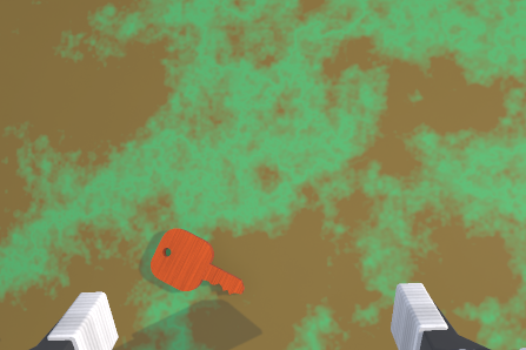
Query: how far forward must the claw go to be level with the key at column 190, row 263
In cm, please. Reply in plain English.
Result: The fingertips would draw level with the key at column 190, row 263 after a forward move of 4.1cm.
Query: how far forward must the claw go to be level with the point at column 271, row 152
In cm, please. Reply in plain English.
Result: The fingertips would draw level with the point at column 271, row 152 after a forward move of 6.5cm.
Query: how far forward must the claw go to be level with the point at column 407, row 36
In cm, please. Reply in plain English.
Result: The fingertips would draw level with the point at column 407, row 36 after a forward move of 8.3cm.
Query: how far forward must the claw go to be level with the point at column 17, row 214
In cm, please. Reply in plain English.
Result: The fingertips would draw level with the point at column 17, row 214 after a forward move of 6.3cm.
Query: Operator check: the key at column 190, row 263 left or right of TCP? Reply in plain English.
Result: To bring the tool in line with the key at column 190, row 263, nudge it left.
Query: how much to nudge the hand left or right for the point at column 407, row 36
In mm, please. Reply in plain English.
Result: The left-right offset of the point at column 407, row 36 with respect to the end effector is 65mm to the right.
